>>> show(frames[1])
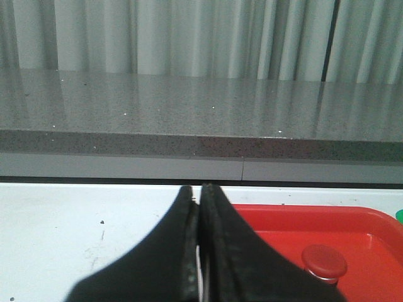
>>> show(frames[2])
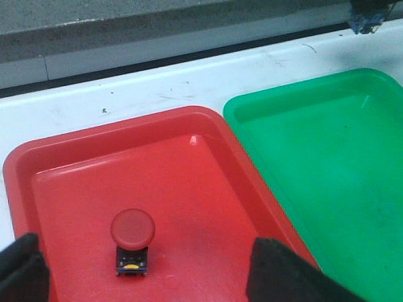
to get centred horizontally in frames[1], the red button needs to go left.
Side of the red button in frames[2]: left.
